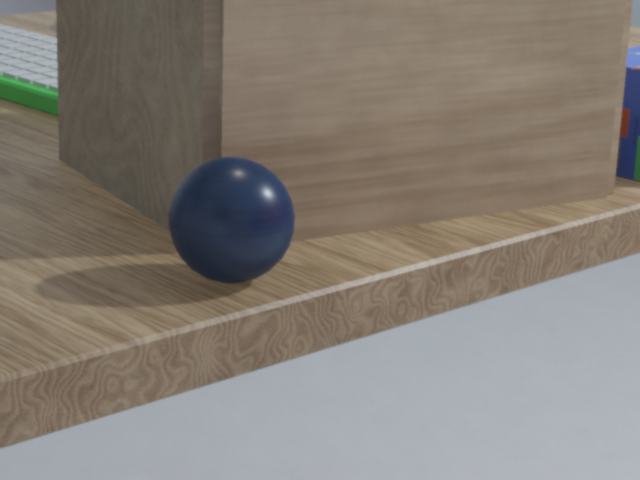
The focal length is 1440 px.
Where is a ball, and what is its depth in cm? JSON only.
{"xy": [231, 220], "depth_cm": 62.0}
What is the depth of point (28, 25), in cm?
131.2
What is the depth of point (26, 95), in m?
0.981
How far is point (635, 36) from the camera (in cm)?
137.3
